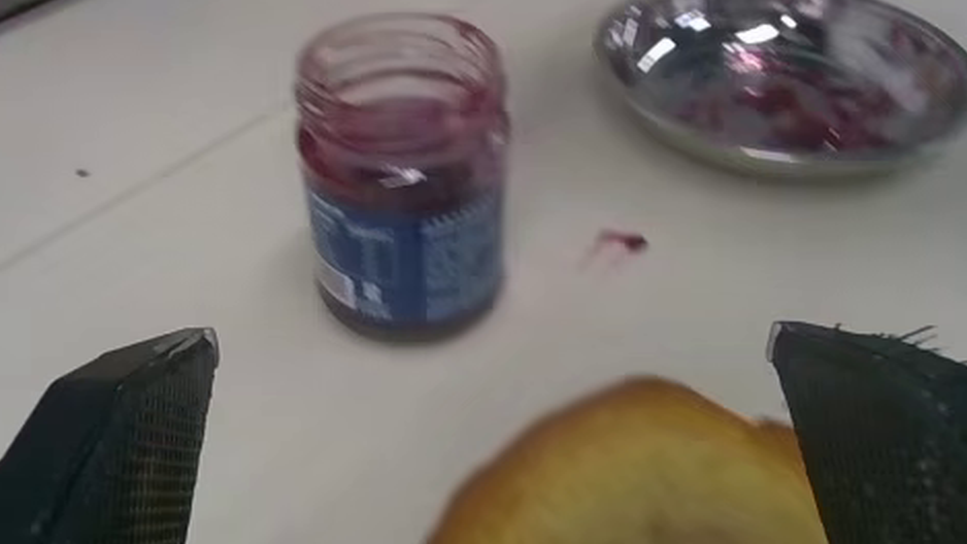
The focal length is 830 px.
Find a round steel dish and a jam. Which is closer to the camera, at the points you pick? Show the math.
Round steel dish: pixel (772, 79), depth ≈ 33.8 cm
Jam: pixel (396, 281), depth ≈ 22.0 cm
Compare the depths: 22.0 < 33.8
Closer to the camera: jam
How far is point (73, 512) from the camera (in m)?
0.063
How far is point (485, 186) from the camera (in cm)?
21.2
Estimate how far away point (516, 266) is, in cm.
26.5
